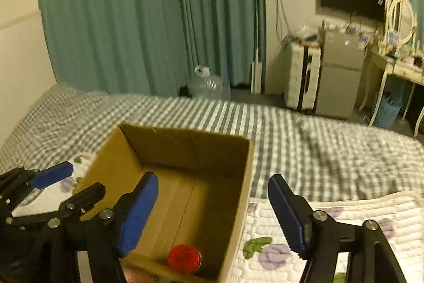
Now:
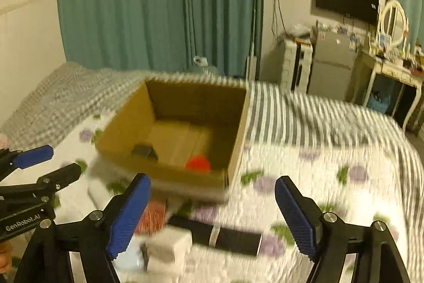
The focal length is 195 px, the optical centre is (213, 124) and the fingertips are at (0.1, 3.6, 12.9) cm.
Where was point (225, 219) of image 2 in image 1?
out of view
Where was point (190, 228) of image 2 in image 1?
out of view
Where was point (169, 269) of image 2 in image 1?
out of view
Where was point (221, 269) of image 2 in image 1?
out of view
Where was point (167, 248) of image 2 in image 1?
out of view
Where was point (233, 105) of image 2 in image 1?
[233, 156]
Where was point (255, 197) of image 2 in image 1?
[259, 273]
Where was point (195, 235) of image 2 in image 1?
out of view
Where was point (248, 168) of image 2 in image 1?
[253, 234]
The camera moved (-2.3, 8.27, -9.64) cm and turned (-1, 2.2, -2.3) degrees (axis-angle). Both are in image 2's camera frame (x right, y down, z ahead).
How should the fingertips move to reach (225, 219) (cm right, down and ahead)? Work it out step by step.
In image 1: out of view, so can't triangulate
Estimated depth ~ 28.5 cm
Right of the camera ~ 1.9 cm
Down from the camera ~ 15.1 cm
From the fingertips = (right, down, depth) - fingertips = (1.9, 15.1, 28.5) - (0.1, 3.6, 12.9) = (1.8, 11.5, 15.6) cm
Would closing now pinch that exact spot? no
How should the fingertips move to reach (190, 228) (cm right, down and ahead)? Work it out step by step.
In image 1: out of view, so can't triangulate
Estimated depth ~ 26.6 cm
Right of the camera ~ -3.6 cm
Down from the camera ~ 15.8 cm
From the fingertips = (right, down, depth) - fingertips = (-3.6, 15.8, 26.6) - (0.1, 3.6, 12.9) = (-3.7, 12.2, 13.7) cm
Would closing now pinch that exact spot? no
